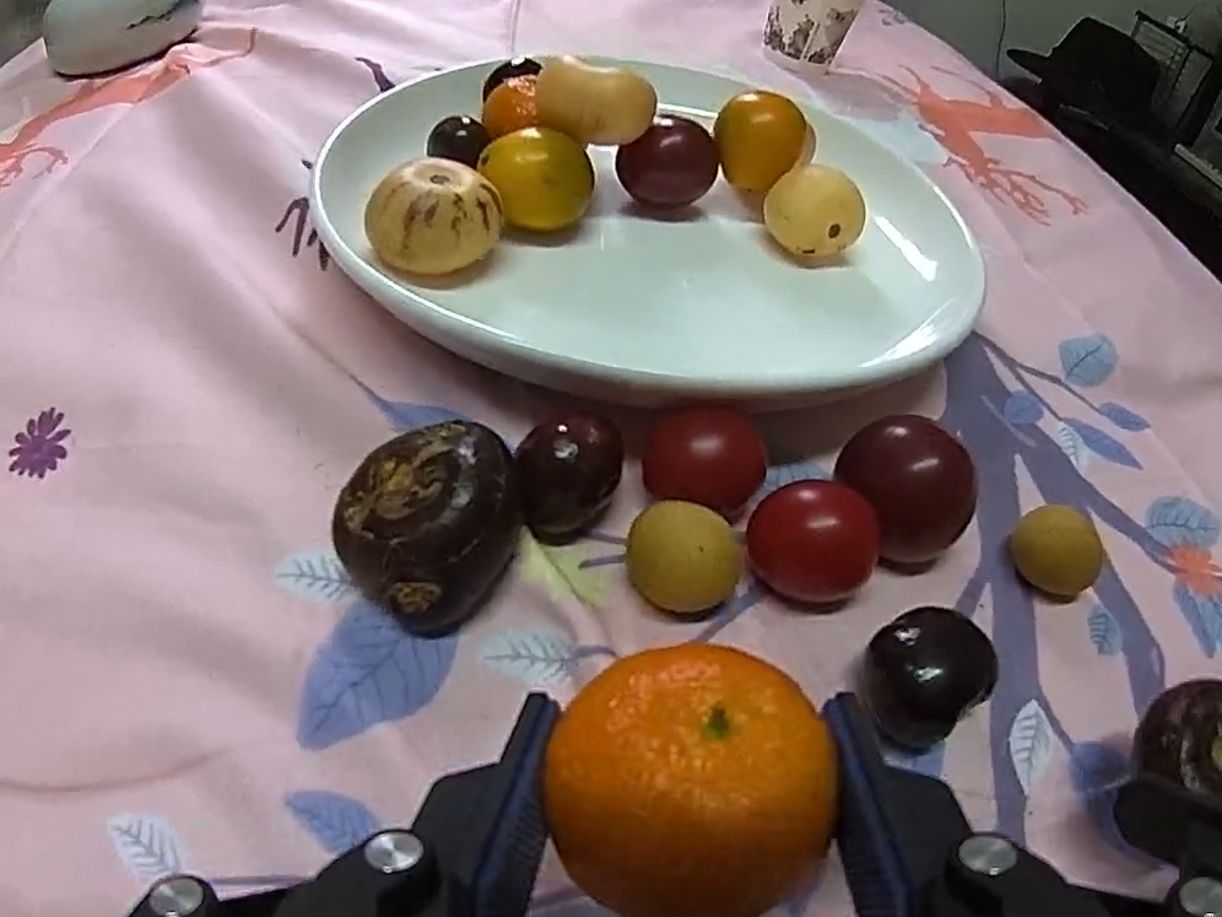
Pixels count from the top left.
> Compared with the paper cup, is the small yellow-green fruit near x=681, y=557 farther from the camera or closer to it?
closer
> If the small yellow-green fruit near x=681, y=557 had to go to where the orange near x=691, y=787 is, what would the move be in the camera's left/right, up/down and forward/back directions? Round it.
right: 0.00 meters / down: 0.03 meters / back: 0.08 meters
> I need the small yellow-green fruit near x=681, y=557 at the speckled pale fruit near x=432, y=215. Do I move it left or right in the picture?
left
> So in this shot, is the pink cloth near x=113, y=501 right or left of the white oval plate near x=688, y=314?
left
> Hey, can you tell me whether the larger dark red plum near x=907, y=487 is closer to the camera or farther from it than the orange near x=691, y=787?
farther
